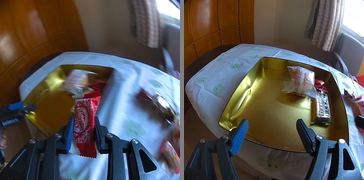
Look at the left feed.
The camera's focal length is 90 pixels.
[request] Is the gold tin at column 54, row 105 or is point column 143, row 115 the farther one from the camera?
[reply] The gold tin at column 54, row 105.
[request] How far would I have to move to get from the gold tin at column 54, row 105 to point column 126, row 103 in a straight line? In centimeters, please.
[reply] 23.9 cm.
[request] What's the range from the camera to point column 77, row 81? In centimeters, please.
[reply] 26.2 cm.
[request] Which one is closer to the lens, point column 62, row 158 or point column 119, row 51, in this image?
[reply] Point column 62, row 158.
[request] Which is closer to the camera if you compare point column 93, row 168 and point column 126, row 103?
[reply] Point column 93, row 168.
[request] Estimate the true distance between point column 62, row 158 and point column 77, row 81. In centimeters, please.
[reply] 22.4 cm.
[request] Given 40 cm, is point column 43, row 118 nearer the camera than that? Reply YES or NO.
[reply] YES.
